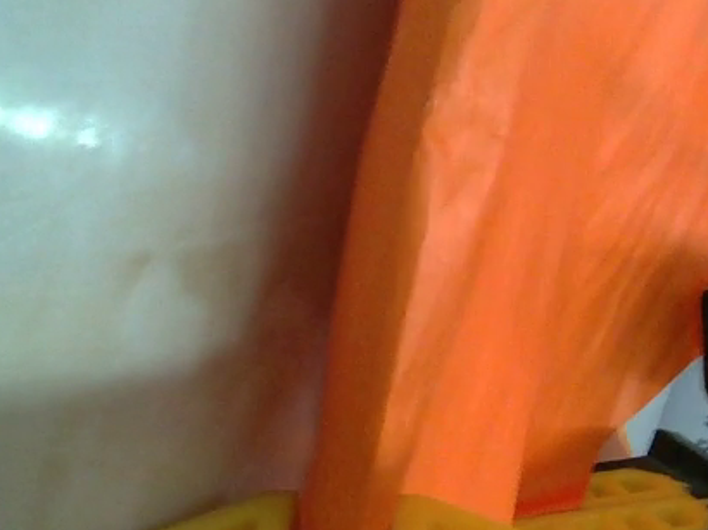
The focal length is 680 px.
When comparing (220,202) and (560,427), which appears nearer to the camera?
(220,202)

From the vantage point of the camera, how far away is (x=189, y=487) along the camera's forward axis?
0.264 feet

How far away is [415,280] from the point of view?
7.4cm

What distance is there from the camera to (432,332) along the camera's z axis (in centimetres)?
7.8

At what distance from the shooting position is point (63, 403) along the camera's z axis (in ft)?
0.202

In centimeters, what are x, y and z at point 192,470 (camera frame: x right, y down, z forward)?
(-1.9, 2.4, 8.0)

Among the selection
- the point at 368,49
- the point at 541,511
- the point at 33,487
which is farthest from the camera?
the point at 541,511

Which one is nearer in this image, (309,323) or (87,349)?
(87,349)

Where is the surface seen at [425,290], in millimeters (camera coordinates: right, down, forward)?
(8, 3, 75)

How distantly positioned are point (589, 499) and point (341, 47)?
168 mm

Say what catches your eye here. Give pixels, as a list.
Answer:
- paper (610, 170)

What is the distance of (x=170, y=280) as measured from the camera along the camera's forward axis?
0.225 feet

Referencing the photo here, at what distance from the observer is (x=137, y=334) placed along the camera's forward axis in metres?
0.067

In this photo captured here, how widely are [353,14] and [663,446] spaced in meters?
0.221

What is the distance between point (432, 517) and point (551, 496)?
12.9cm

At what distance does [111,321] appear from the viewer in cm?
6.4

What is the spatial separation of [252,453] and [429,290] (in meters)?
0.034

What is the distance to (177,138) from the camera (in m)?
0.064
